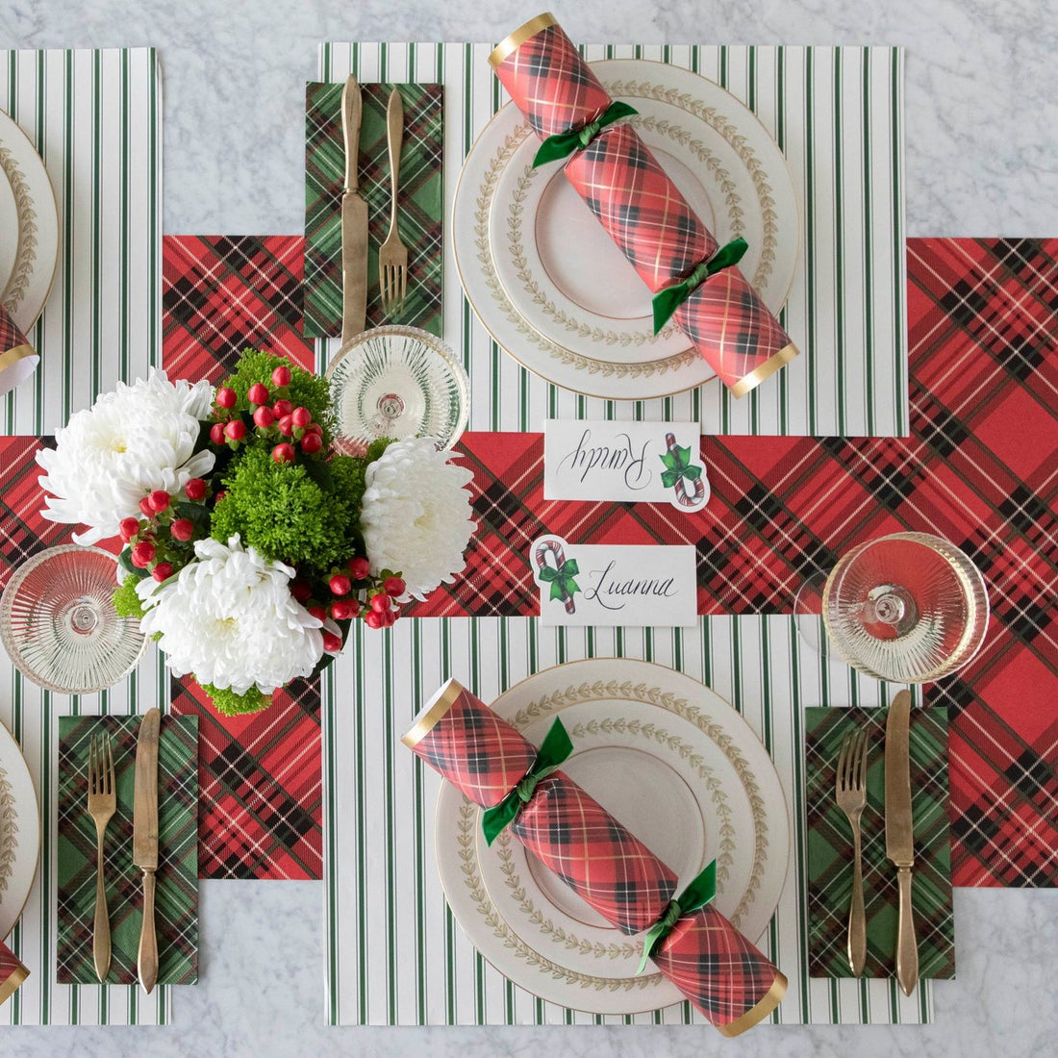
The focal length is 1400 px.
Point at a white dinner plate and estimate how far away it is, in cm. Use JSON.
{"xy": [652, 794], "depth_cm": 106.6}
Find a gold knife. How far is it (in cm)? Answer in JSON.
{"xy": [900, 835], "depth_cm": 106.7}
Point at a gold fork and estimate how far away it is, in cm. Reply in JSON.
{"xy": [855, 810], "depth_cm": 107.6}
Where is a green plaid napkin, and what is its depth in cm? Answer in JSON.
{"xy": [122, 854], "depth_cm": 107.8}
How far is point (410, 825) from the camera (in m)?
1.079
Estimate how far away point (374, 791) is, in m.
1.080
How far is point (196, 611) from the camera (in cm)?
80.9
